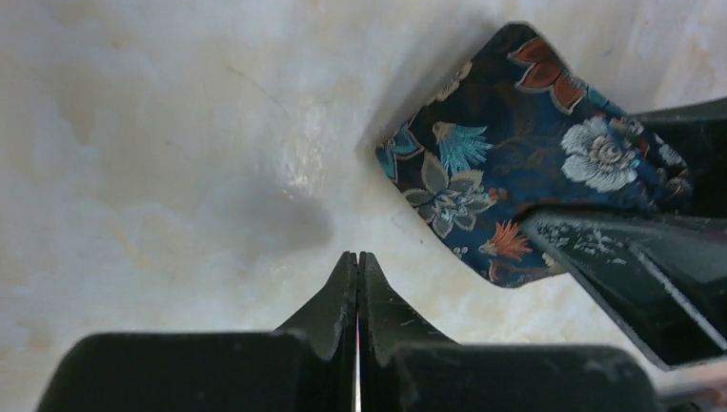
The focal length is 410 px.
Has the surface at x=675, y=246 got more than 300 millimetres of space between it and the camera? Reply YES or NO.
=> NO
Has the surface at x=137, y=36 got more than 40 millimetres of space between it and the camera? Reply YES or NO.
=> YES
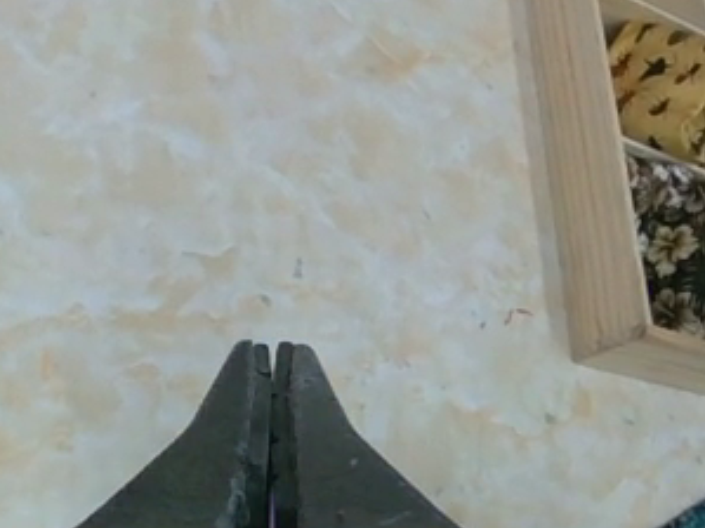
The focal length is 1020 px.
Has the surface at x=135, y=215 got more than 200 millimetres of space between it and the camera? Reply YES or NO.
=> YES
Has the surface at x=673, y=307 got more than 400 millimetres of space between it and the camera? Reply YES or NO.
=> YES
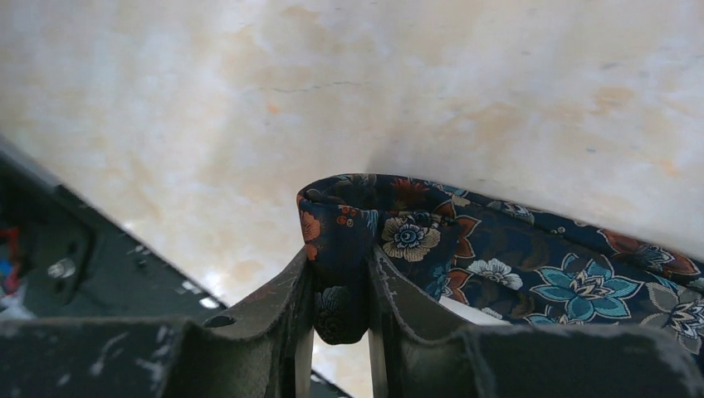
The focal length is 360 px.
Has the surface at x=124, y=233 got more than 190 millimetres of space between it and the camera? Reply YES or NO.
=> YES
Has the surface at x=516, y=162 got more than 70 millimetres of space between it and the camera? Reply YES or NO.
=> YES
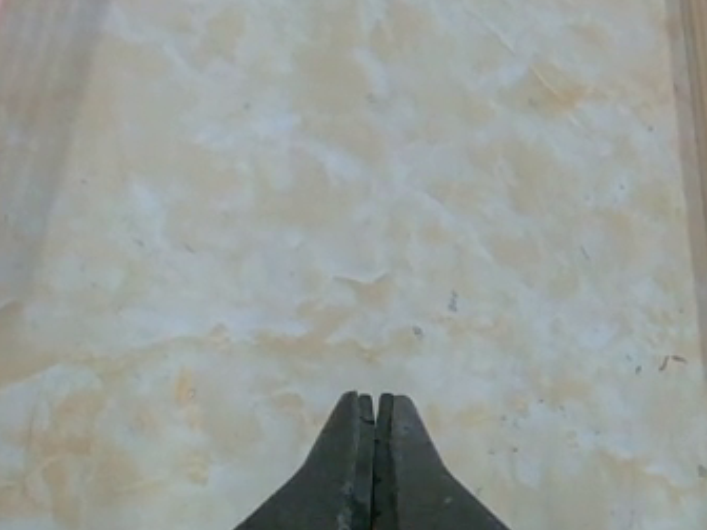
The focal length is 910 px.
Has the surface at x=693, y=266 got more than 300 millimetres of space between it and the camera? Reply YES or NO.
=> YES
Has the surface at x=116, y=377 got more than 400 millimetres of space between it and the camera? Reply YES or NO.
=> NO
